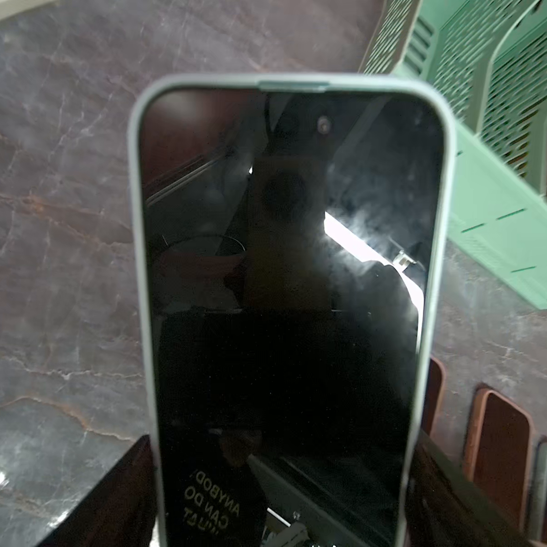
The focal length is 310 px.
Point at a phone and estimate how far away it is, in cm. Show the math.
Position in the image: (291, 173)
Edges: (292, 74), (292, 521)
Apparent size = 521 - 74 = 447 px
Real size ≈ 10.6 cm
Depth = focal length · real size / apparent size = 310 · 10.6 / 447 = 7.4 cm
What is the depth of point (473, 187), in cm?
26.5
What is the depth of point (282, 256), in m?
0.075
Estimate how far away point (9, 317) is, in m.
0.172
